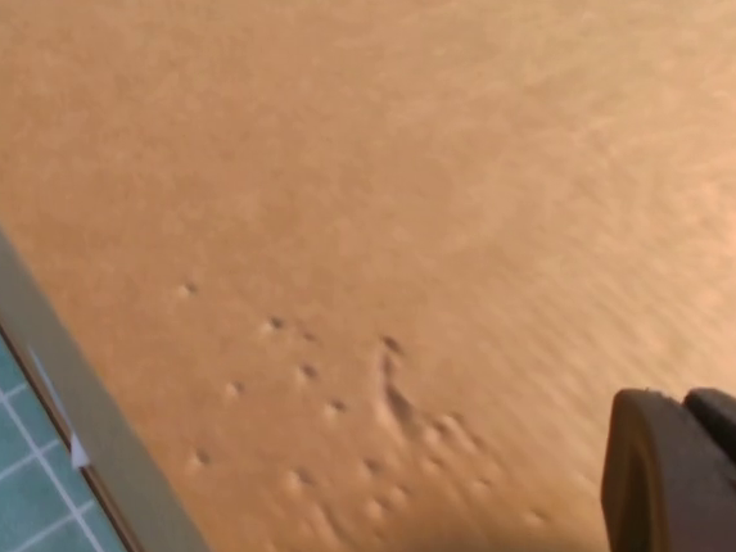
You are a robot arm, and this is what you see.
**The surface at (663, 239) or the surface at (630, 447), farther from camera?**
The surface at (663, 239)

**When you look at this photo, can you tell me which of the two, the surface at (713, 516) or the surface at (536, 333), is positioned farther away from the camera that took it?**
The surface at (536, 333)

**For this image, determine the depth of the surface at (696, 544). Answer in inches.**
3.0in

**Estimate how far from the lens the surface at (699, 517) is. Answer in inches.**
3.2in

